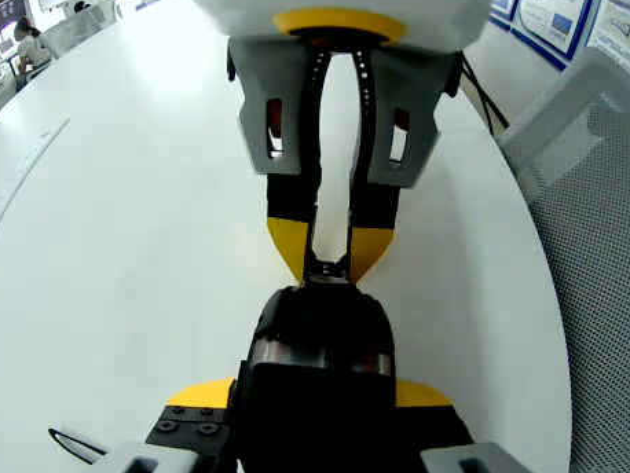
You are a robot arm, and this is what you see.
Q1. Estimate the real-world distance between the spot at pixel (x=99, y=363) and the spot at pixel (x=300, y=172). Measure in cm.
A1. 16.4 cm or so.

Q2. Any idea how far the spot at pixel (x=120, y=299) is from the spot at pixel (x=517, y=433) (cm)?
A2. Just about 26.8 cm.

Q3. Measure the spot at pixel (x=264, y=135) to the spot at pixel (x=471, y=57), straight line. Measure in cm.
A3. About 271.9 cm.

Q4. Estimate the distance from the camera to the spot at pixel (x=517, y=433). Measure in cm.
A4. The depth is 11.4 cm.

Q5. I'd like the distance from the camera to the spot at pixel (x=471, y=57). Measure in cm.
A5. The spot at pixel (x=471, y=57) sits about 189.8 cm away.

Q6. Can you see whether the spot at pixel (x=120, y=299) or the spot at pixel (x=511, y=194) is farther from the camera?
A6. Looks like the spot at pixel (x=511, y=194).

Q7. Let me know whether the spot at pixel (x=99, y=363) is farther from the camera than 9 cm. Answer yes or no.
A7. Yes.

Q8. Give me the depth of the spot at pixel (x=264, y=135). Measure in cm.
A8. Close to 11.7 cm.

